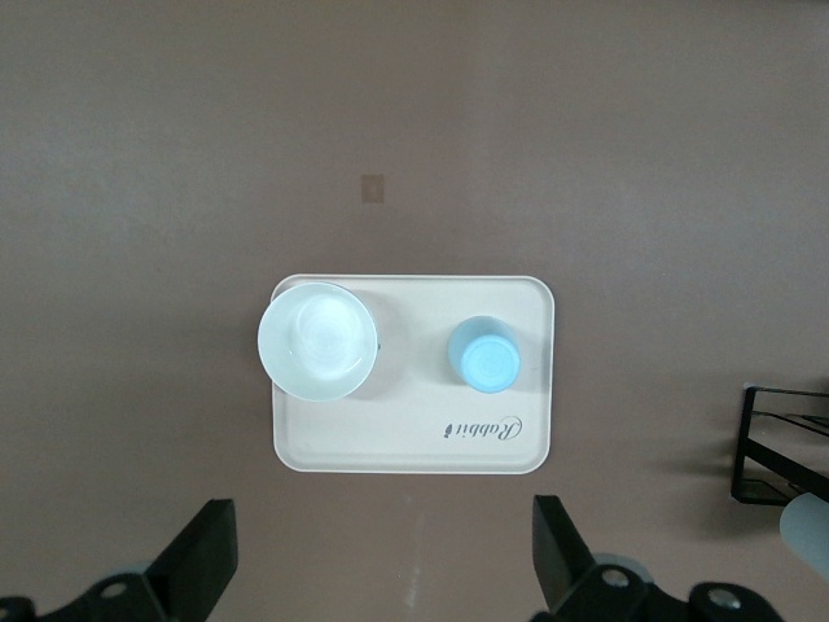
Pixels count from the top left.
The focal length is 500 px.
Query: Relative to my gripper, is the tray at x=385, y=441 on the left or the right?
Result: left
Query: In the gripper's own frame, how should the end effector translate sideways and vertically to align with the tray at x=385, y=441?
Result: left by 28mm, down by 113mm
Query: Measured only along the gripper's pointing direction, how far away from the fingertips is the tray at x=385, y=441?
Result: 392mm
